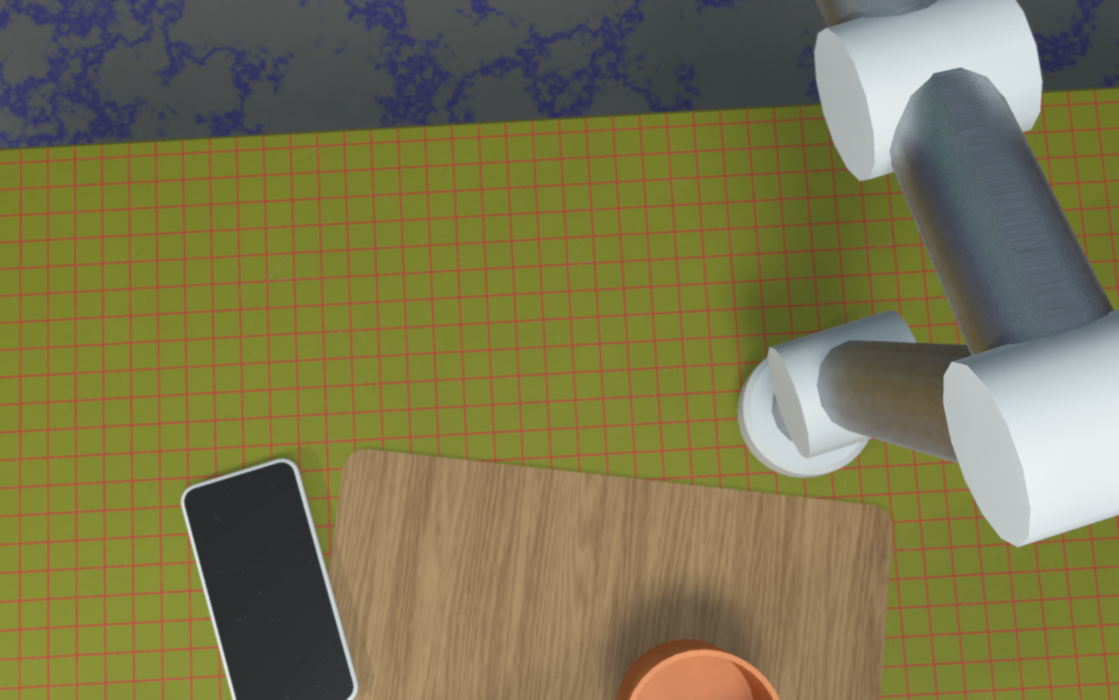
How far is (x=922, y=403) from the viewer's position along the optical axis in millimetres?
524

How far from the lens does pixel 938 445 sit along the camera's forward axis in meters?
0.524

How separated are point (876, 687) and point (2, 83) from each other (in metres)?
1.277

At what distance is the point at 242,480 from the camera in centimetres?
85.0

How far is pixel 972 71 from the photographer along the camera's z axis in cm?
50.7

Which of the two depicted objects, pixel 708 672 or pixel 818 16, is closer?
pixel 708 672

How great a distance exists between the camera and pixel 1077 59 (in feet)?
5.399

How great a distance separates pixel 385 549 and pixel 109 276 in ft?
0.806

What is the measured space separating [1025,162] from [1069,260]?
0.151ft

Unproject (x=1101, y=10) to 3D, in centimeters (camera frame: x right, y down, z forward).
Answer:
(64.2, -40.2, 165.5)

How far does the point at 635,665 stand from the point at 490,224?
28.6 cm

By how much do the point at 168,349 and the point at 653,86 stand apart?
901mm

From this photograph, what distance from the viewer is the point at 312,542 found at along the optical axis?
0.844 m

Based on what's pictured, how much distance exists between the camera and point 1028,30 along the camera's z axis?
50.8 centimetres

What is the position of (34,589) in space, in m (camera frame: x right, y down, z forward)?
(-0.320, 0.146, 0.851)

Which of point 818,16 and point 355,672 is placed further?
point 818,16

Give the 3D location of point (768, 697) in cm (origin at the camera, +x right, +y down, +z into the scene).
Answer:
(11.3, 18.8, 75.7)

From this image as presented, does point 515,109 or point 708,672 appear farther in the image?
point 515,109

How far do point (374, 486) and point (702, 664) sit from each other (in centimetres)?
22.6

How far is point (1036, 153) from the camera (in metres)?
0.891

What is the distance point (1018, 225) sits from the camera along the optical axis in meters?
0.459
